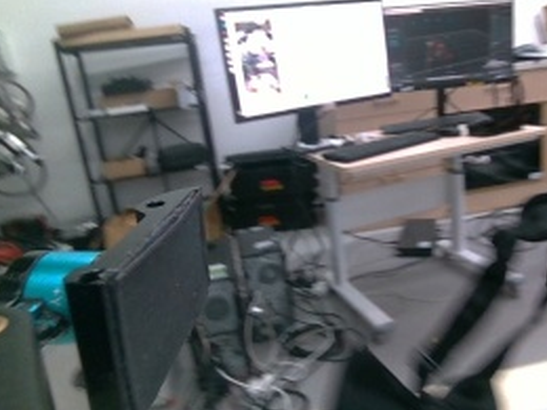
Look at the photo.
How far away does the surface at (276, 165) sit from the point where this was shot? Approximately 269.4 centimeters.
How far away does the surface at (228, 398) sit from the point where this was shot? Approximately 140.1 centimeters.
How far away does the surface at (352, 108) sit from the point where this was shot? Approximately 240.6 centimeters.
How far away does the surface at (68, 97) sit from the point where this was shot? Approximately 261.5 centimeters.
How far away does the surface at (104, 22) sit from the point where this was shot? Approximately 261.2 centimeters.
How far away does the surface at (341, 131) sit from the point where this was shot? Approximately 242.8 centimeters.
